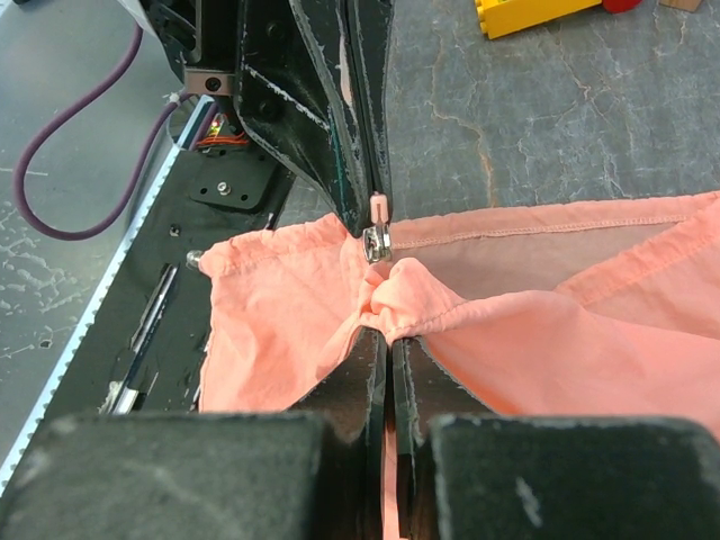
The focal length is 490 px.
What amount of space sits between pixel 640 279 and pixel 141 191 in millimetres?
406

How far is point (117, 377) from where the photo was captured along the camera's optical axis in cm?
37.1

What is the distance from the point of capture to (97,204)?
452 millimetres

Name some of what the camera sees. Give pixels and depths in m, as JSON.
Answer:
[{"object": "jacket", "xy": [390, 331], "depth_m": 0.124}, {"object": "slider", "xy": [378, 239], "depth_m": 0.160}]

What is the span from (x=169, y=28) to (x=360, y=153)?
23.4 centimetres

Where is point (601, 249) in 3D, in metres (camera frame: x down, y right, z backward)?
(-0.014, 0.166, -0.321)

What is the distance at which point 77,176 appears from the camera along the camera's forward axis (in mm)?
475

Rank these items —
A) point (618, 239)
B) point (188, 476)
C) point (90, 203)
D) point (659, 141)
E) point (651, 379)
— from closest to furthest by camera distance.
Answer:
1. point (188, 476)
2. point (651, 379)
3. point (618, 239)
4. point (659, 141)
5. point (90, 203)

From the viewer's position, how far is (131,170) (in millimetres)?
460

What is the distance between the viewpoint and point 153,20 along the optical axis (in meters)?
0.326

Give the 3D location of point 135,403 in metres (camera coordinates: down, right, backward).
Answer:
(0.096, -0.160, -0.361)

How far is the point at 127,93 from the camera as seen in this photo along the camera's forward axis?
0.507 m

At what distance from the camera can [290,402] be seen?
322 mm

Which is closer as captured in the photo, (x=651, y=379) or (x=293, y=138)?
(x=293, y=138)

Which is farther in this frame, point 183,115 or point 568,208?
point 183,115

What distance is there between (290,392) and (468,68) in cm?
30.7

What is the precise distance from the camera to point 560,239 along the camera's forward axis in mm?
330

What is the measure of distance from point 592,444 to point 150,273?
41.2 centimetres
